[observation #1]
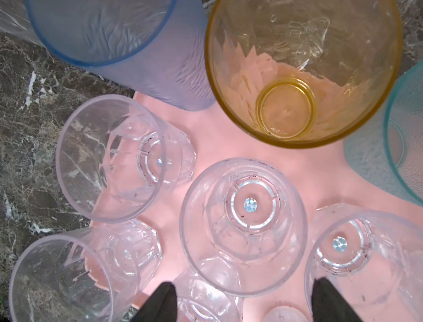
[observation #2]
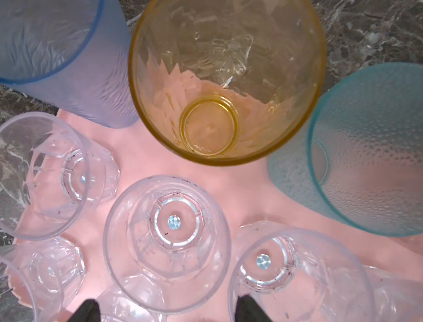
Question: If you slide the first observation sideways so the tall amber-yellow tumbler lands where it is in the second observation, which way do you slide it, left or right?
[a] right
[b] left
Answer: b

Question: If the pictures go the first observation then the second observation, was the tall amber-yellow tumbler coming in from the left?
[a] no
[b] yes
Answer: a

